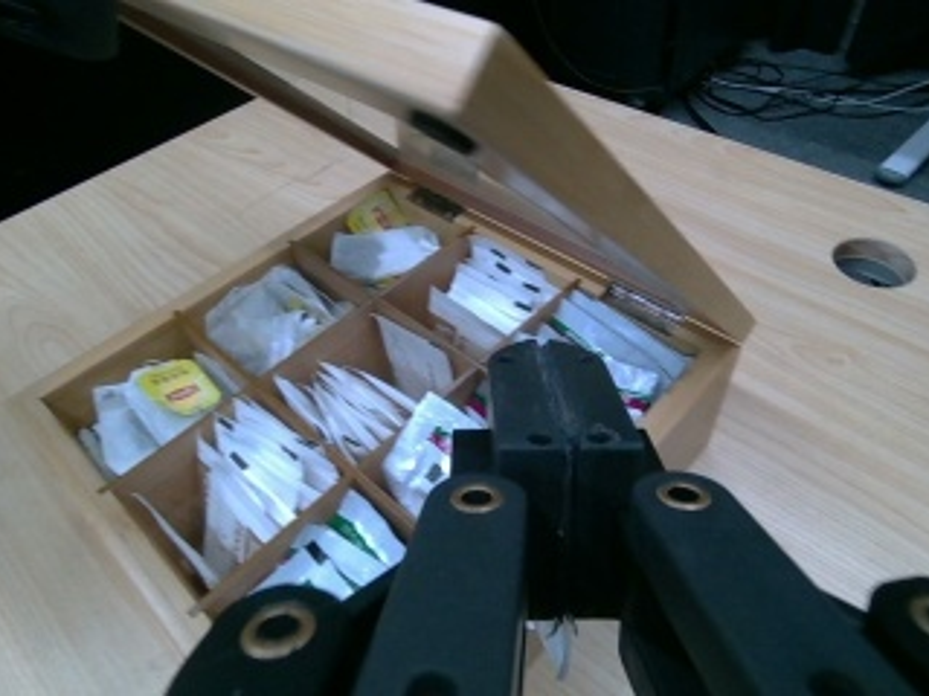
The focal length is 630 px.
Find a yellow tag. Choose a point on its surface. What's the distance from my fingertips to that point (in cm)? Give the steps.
Where the fingertips would meet: pixel (536, 384), depth ≈ 11.2 cm
Yellow tag: pixel (172, 381), depth ≈ 29.1 cm
Forward = object depth − fingertip depth = 29.1 − 11.2 = 17.9 cm
Right of the fingertips ≈ -15.4 cm
Down from the fingertips ≈ 0.9 cm
Total distance = √(forward² + right² + down²) = √(17.9² + (-15.4)² + 0.9²) = 23.6 cm
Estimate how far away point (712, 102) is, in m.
1.880
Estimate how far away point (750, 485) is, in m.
0.307
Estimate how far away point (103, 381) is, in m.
0.292
